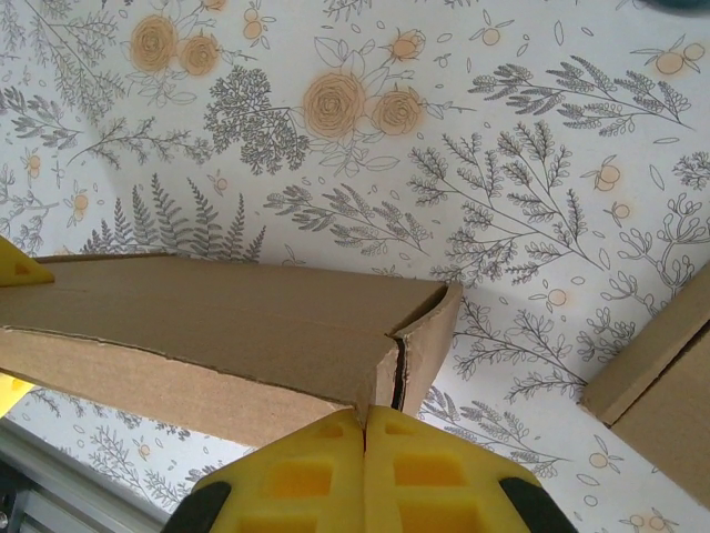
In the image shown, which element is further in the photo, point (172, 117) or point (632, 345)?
point (172, 117)

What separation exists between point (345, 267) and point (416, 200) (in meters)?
0.06

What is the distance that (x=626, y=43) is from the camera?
22.1 centimetres

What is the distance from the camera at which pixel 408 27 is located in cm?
25.3

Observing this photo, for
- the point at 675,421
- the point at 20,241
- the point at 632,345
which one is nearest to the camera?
the point at 675,421

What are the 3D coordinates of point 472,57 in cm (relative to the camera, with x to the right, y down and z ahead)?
(6.4, -11.8, 24.3)

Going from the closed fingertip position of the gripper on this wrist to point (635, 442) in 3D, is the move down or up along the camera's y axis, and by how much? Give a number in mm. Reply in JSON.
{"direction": "down", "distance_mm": 42}

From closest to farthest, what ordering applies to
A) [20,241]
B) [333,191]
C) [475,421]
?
[475,421] < [333,191] < [20,241]

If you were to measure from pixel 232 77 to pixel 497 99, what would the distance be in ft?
0.56

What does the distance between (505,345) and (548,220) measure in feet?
0.24

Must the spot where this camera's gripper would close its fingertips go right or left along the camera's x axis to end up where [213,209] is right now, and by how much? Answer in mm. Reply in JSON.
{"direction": "left", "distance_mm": 100}

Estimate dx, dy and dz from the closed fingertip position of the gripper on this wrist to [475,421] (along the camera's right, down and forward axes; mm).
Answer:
(66, 54, 155)

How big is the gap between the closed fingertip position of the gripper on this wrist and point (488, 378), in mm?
171

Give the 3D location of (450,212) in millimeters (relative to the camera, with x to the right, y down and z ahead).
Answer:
(53, -31, 249)

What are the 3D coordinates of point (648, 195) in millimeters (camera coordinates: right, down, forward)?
(149, -36, 220)

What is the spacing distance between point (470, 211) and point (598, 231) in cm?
6.7

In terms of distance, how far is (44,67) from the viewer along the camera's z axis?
0.34 m

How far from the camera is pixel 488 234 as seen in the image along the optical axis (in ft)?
0.80

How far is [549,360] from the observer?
0.774 feet

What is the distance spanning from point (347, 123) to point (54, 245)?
25.3 centimetres

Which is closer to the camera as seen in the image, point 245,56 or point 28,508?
point 245,56

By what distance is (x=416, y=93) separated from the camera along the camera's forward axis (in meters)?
0.25

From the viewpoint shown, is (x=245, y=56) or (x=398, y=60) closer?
(x=398, y=60)

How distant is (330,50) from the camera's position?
0.27 m

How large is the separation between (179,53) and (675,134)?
12.10 inches

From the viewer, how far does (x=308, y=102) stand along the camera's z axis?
10.72 inches

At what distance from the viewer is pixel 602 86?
224 mm
